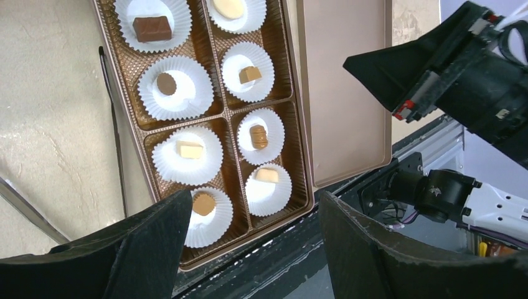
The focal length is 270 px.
[request] To fix the centring error on the lid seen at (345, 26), should the camera be rotated right or left?
[reply] right
[request] Would the lid have to move rightward in the picture to reach its centre?
[reply] no
